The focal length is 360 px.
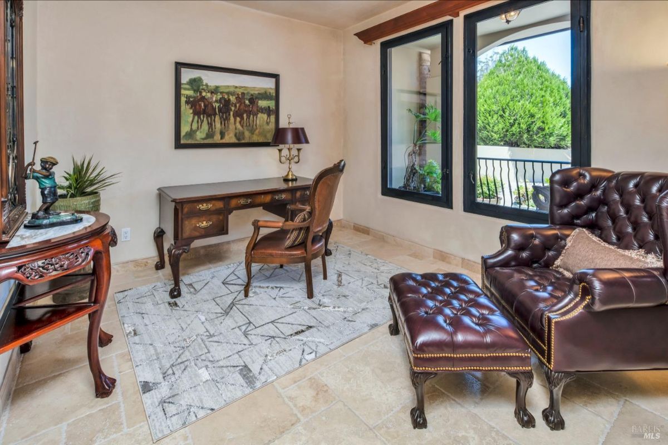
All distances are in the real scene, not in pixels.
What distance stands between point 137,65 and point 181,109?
51cm

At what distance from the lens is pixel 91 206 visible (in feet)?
9.17

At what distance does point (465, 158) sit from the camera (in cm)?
358

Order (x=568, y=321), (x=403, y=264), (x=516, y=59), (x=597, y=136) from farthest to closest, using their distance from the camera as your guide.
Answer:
(x=403, y=264) > (x=516, y=59) > (x=597, y=136) > (x=568, y=321)

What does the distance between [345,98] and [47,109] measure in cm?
328

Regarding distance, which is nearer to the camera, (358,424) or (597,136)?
(358,424)

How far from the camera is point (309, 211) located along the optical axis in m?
2.86

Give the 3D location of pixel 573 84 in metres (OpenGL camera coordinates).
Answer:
(1.81, 1.05, -2.74)

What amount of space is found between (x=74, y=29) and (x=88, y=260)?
8.17 feet

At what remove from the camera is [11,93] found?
6.56 feet

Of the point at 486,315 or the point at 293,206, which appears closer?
the point at 486,315

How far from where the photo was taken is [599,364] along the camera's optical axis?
1.54 metres

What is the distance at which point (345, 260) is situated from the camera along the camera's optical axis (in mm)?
3861

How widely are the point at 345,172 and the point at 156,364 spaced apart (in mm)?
3630

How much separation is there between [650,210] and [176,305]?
125 inches

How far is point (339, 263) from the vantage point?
377cm

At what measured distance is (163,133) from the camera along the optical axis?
3.58 meters

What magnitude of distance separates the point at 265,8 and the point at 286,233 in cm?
253

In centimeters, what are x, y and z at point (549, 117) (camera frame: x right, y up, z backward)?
(176, 86, -296)

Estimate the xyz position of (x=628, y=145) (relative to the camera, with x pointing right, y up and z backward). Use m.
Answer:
(2.04, 0.53, -2.50)

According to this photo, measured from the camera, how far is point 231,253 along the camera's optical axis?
13.4ft

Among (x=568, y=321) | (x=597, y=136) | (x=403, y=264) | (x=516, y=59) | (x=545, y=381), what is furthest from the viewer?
(x=403, y=264)

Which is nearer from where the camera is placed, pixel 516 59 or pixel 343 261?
pixel 516 59
